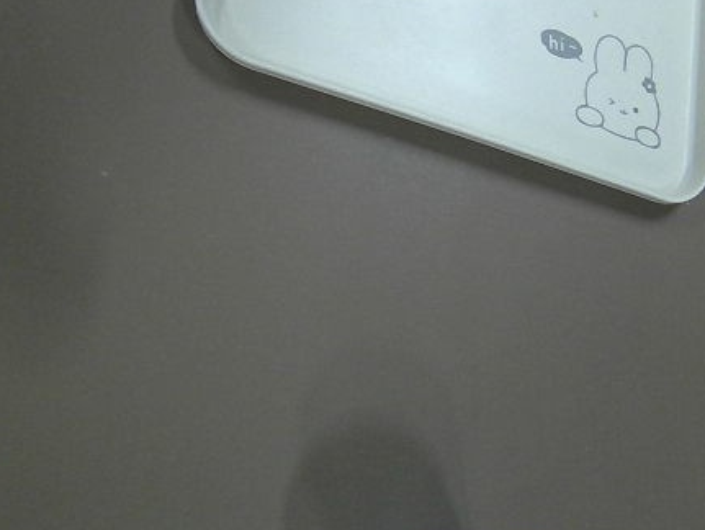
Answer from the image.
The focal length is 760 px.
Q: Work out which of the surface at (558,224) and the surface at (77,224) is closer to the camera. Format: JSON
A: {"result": "surface at (77,224)"}
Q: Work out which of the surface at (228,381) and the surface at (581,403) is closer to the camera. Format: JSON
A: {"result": "surface at (228,381)"}
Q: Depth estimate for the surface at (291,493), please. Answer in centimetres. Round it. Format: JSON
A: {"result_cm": 33}
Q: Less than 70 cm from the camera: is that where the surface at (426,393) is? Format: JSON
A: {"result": true}
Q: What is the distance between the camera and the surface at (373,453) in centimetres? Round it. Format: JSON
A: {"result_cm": 35}
